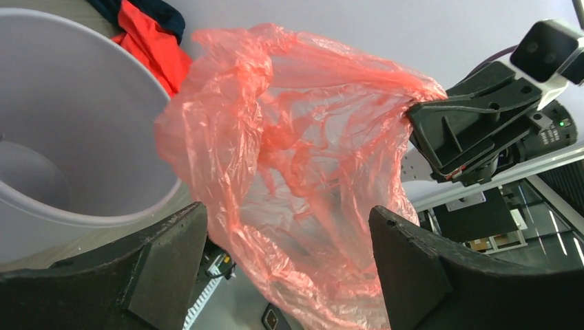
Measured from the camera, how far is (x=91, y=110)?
0.441 m

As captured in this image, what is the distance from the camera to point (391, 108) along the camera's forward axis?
0.230 meters

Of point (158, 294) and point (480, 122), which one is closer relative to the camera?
point (158, 294)

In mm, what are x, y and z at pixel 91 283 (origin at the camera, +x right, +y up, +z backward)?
(-42, -25, -62)

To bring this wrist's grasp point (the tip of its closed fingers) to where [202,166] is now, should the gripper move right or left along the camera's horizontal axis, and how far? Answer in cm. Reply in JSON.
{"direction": "left", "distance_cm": 5.7}

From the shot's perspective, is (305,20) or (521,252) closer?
(305,20)

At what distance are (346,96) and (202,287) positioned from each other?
0.606 m

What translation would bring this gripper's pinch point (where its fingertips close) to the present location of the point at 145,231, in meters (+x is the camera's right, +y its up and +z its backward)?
(-0.047, -0.004, 0.050)

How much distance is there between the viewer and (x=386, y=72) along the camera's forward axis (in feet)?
0.747

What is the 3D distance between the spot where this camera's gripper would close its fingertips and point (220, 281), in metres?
0.665

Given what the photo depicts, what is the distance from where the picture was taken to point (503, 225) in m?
0.895

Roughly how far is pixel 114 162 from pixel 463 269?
51.8cm

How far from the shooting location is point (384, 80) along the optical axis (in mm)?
227

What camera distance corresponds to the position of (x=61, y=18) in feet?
1.078

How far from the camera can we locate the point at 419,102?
22.3cm

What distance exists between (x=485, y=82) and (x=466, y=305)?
0.840 ft

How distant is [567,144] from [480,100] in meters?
0.141

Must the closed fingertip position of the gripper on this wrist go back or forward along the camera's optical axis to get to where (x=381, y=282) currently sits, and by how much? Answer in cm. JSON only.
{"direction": "back", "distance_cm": 2.4}

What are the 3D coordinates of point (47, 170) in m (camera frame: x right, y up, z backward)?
(-0.421, -0.007, -0.506)

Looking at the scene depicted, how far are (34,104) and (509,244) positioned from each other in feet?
19.223

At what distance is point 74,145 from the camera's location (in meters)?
0.489

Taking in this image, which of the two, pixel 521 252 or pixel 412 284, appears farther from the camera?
pixel 521 252

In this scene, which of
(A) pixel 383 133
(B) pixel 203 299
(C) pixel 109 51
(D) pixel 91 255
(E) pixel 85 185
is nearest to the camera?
(D) pixel 91 255

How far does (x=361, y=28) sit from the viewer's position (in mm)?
747

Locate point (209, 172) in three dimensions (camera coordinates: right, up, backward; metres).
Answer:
(-0.055, -0.004, -0.199)

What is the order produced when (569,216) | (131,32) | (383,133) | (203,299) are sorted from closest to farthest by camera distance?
(383,133) < (203,299) < (131,32) < (569,216)

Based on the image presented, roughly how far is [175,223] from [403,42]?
778 mm
